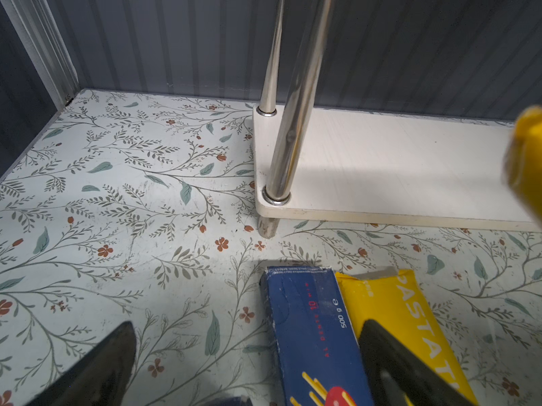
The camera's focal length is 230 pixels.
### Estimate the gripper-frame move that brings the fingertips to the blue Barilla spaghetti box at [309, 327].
Right 0.053 metres / down 0.083 metres / forward 0.064 metres

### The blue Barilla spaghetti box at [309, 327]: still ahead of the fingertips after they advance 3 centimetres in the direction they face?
Yes

